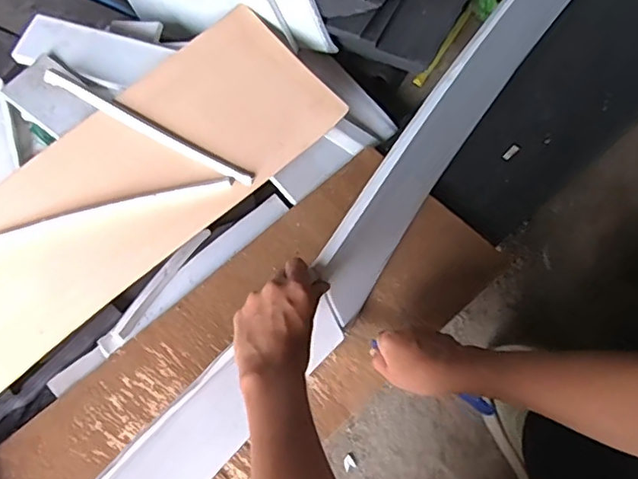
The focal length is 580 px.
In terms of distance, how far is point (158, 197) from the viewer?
63.5cm

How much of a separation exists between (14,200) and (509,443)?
0.60 m

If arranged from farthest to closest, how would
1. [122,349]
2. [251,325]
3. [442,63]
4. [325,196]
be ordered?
[442,63] → [325,196] → [122,349] → [251,325]

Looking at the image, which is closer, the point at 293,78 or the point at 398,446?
the point at 398,446

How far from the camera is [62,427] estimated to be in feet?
1.94

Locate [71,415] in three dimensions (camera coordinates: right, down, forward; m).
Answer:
(-0.261, 0.185, 0.597)

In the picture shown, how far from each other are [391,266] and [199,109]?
296 millimetres

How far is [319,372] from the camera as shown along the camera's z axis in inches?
24.12

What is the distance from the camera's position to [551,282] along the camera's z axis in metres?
0.72

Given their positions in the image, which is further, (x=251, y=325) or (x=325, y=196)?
(x=325, y=196)

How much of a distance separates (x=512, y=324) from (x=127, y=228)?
1.540 ft

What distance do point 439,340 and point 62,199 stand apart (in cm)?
44.0

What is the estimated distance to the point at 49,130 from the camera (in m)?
0.69

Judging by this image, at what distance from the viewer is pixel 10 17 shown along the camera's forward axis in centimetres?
95.4

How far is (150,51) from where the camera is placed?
0.73m

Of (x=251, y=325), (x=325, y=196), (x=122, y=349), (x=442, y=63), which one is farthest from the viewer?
(x=442, y=63)

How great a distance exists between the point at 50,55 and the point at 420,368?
23.11 inches

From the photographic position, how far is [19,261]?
608mm

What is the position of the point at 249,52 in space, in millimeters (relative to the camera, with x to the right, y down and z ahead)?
(-87, -234, 733)

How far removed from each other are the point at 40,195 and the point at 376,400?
44.8 centimetres

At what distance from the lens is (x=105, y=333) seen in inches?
25.13

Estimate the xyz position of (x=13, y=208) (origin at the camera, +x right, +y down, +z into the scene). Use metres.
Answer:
(-0.344, -0.035, 0.644)

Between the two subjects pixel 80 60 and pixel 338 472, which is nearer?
pixel 338 472
